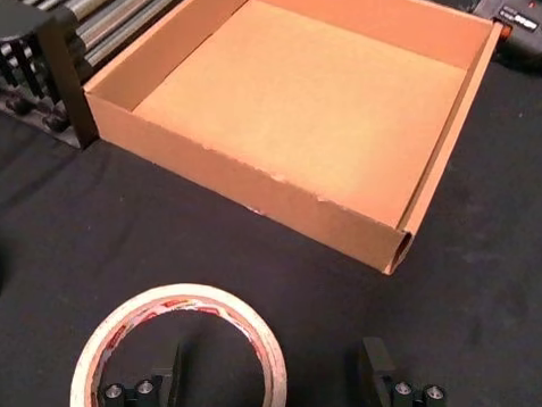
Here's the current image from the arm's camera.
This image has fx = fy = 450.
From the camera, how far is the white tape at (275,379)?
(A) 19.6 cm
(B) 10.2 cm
(A)
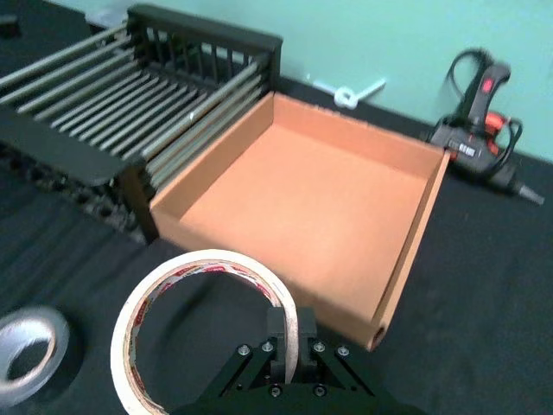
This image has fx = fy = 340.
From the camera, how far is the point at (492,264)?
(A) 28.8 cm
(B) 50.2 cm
(A)
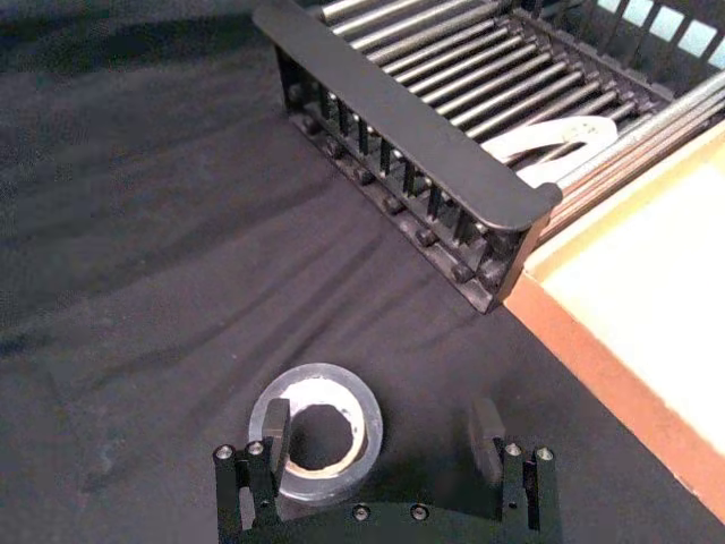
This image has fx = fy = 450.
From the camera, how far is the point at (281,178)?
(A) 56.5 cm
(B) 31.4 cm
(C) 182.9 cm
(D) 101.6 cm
(B)
